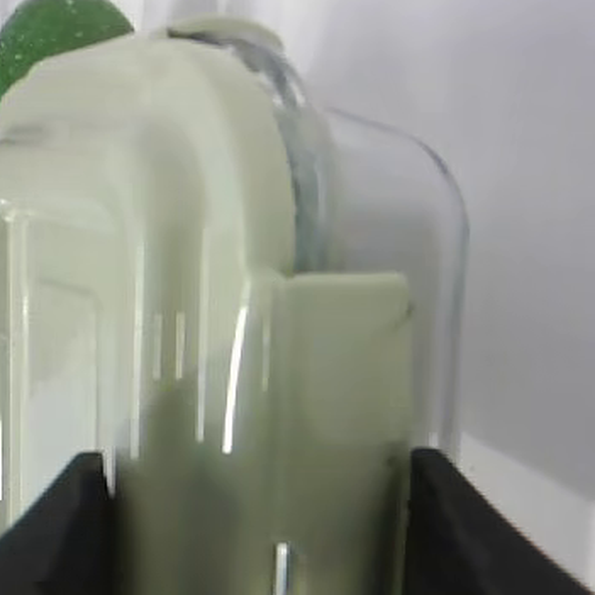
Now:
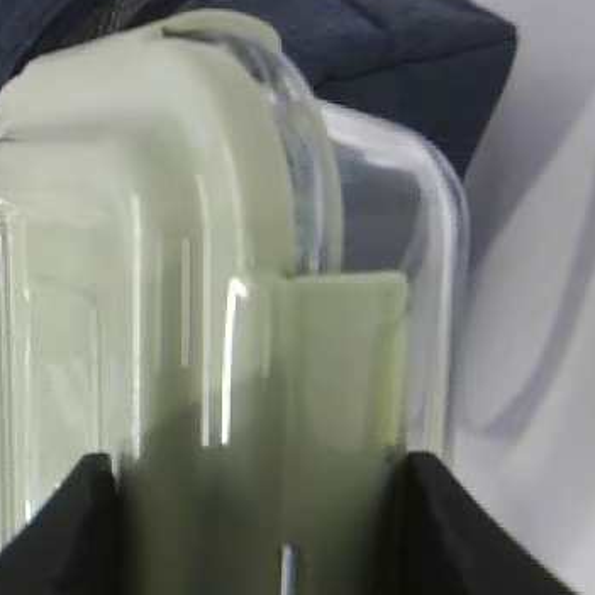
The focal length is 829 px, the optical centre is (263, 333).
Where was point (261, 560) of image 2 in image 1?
moved
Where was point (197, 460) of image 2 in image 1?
moved
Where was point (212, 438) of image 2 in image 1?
moved
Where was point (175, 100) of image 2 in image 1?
moved
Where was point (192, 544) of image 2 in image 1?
moved
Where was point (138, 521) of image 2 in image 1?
on the gripper
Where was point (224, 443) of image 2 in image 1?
moved
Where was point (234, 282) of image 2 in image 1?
moved
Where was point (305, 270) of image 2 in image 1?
moved
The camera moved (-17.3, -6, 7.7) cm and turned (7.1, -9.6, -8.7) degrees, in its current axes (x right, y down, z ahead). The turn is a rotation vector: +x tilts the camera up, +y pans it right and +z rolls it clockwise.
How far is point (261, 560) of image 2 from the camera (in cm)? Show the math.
Same point in image 1: it moved, so can't triangulate
Depth by eye ≈ 10.0 cm
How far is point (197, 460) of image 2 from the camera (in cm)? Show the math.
Same point in image 1: it moved, so can't triangulate
Depth by eye ≈ 10.1 cm
